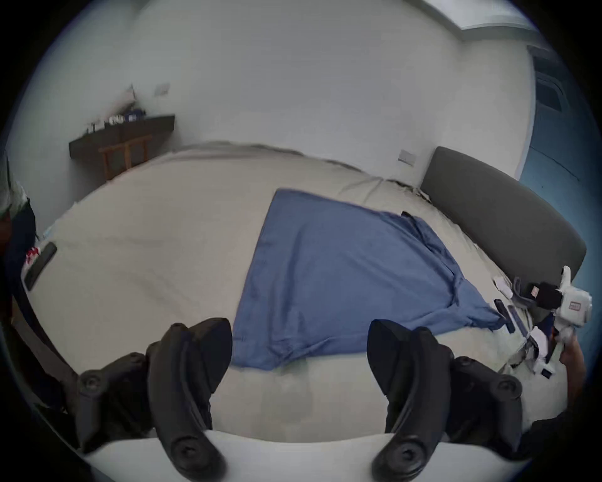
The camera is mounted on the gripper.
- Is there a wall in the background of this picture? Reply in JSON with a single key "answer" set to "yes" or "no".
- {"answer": "yes"}
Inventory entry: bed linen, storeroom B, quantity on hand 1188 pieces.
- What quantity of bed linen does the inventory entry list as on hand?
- The entry lists 1188 pieces on hand.
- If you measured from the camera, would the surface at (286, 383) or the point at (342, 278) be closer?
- the surface at (286, 383)
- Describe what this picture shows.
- A blue piece of fabric lies spread out on a bed with a pale cover and a grey headboard, seen past the dark jaws of a gripper.
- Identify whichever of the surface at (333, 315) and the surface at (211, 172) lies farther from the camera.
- the surface at (211, 172)
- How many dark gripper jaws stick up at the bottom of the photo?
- Two jaws
